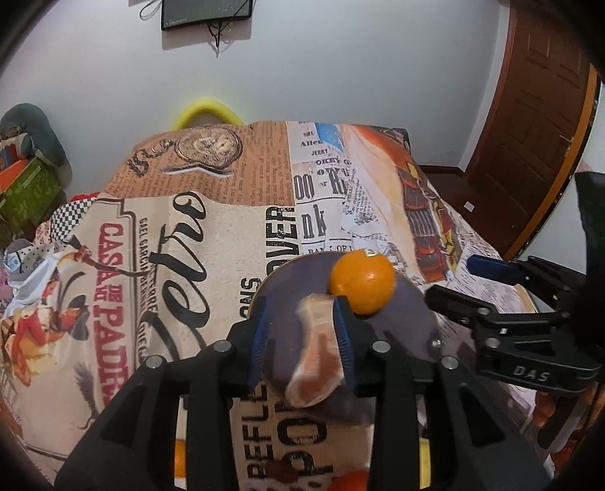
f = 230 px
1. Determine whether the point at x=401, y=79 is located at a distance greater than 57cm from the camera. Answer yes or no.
yes
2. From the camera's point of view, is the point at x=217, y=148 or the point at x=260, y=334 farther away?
the point at x=217, y=148
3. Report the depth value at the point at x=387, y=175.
37.9cm
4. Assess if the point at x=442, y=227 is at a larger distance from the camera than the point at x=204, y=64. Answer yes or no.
no
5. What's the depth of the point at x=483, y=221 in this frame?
137.2cm
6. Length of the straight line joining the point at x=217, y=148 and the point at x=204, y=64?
80.5cm
